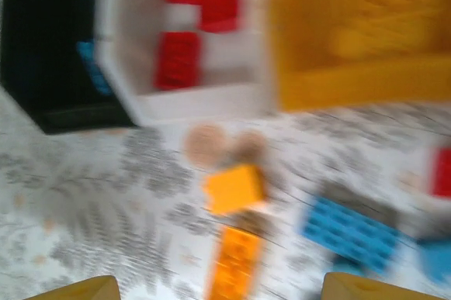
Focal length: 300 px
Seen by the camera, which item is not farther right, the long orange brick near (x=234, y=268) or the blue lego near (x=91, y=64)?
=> the blue lego
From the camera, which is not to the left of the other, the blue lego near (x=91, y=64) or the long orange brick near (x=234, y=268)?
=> the long orange brick
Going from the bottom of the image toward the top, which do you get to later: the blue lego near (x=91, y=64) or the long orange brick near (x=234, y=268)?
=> the blue lego
